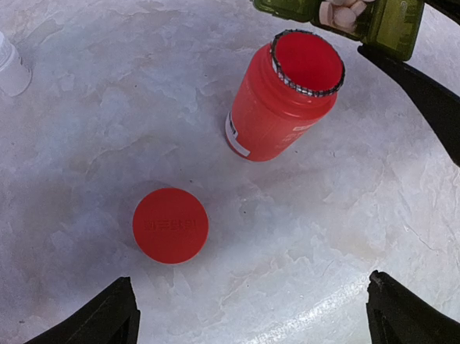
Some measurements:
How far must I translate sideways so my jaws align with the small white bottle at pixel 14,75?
left: 0.19 metres
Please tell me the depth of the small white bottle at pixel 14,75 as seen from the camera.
0.16 metres
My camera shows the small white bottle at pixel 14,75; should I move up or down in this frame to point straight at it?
up
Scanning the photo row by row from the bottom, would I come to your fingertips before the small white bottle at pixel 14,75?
yes
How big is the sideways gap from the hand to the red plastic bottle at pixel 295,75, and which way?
right: 0.02 metres
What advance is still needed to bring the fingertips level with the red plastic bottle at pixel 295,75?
0.07 metres
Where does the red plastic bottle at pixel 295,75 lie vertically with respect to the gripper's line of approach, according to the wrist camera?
up: 0.07 metres
